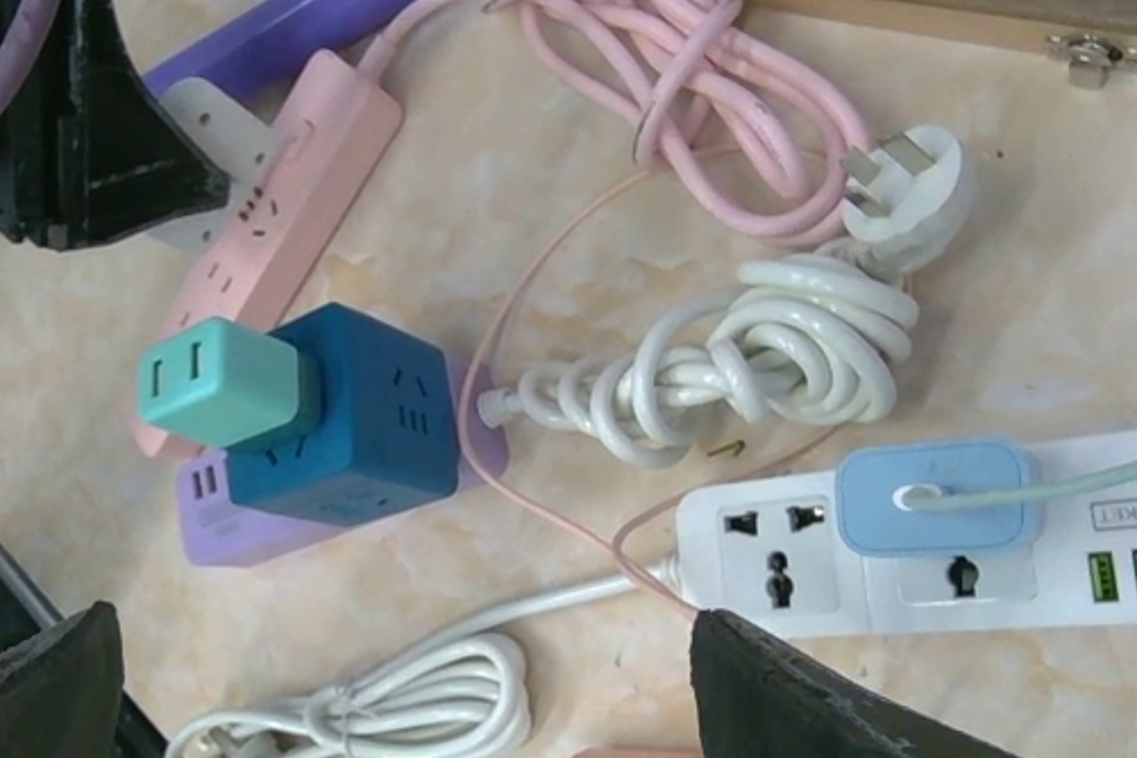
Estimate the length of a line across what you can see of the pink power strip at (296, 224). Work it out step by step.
True size ≈ 3.9 cm
Opposite edges: (252, 198), (328, 244)
Size in the image = √((328 − 252)² + (244 − 198)²) = 89 px
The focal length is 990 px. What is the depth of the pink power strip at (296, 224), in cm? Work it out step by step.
Distance from the camera = focal length × true size ÷ size in the image = 990 × 3.9 ÷ 89 = 43.4 cm
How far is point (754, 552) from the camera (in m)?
0.30
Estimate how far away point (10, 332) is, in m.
0.60
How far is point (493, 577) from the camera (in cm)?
38.9
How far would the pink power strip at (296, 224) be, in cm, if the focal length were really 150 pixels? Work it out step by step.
Distance from the camera = focal length × true size ÷ size in the image = 150 × 3.9 ÷ 89 = 6.6 cm
